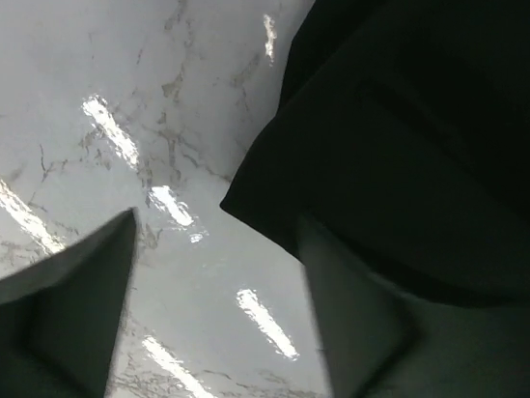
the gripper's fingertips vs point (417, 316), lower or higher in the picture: Higher.
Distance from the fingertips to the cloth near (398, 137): 7.9 centimeters.
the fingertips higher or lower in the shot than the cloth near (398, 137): Lower.
